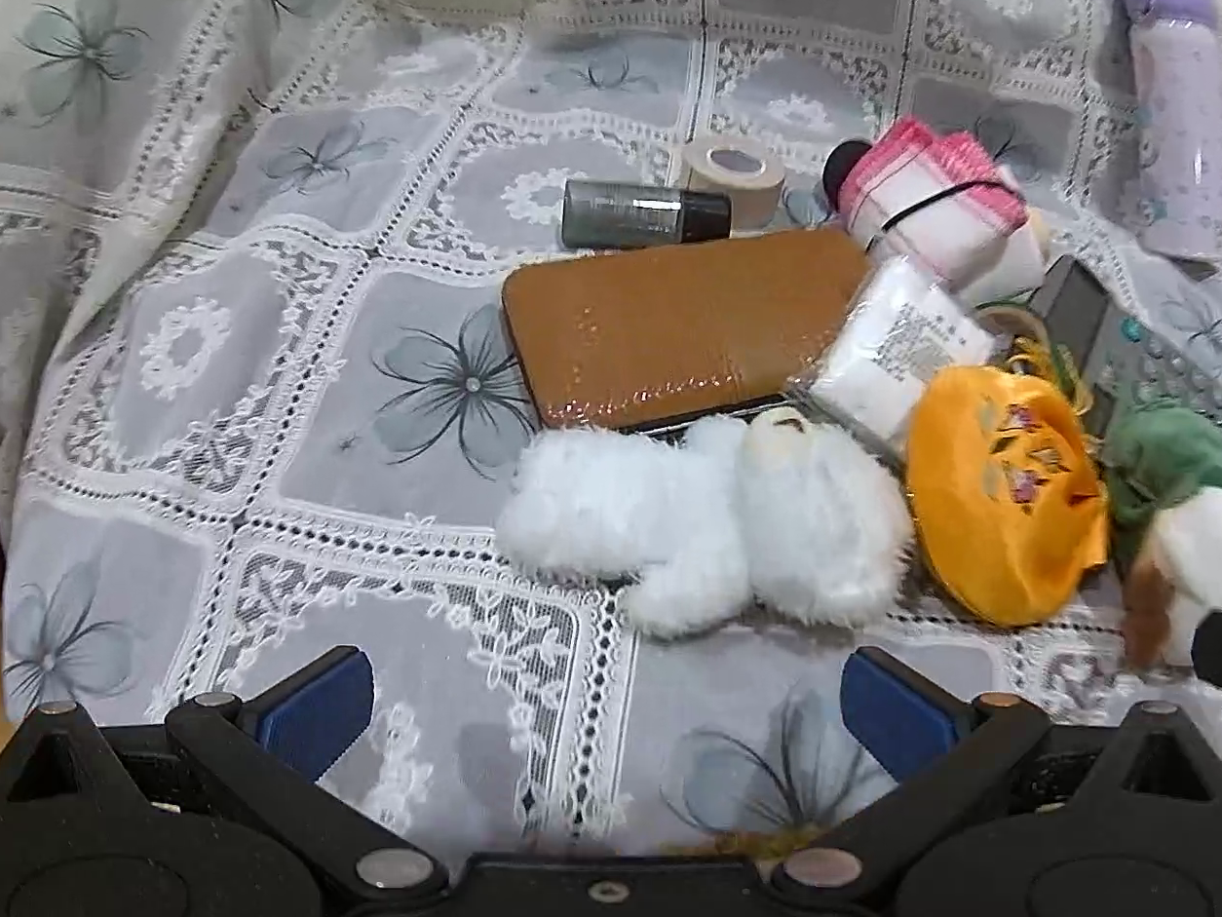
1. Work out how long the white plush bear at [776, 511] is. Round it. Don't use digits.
eleven centimetres
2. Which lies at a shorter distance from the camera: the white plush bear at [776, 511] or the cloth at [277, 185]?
the white plush bear
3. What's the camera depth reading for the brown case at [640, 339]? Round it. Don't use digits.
twenty-four centimetres
